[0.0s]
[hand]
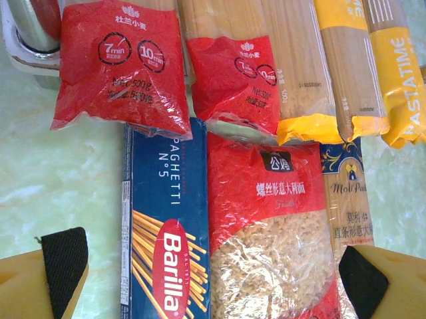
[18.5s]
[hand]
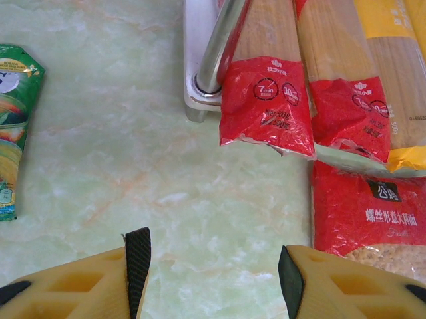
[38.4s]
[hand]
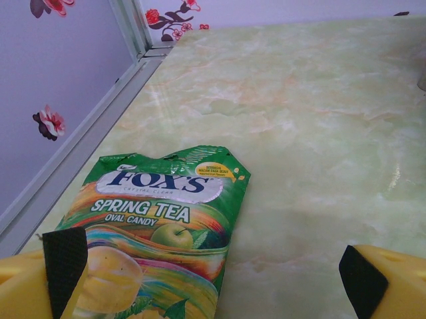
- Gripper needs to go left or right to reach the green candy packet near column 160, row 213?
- left
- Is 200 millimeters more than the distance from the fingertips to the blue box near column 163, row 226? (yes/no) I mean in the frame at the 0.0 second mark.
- yes
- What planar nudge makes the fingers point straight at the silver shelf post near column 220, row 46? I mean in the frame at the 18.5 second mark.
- 1 millimeter to the right / 52 millimeters up
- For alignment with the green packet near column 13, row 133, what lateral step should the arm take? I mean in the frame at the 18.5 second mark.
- 182 millimeters to the left
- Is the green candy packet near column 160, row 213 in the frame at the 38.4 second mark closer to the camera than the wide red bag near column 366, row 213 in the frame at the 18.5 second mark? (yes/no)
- yes
